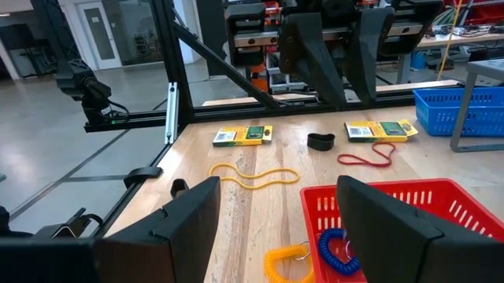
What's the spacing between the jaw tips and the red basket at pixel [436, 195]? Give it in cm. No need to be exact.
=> 23 cm
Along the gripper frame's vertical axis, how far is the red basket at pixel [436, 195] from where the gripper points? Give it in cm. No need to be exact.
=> 9 cm down
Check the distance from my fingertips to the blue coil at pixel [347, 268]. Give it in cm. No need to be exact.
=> 17 cm
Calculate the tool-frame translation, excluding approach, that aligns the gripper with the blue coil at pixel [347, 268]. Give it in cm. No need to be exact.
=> 8 cm right / 13 cm down
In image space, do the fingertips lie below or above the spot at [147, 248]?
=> above
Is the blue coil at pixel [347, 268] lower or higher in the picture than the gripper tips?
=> lower
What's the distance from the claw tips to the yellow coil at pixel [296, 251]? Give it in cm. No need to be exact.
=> 18 cm
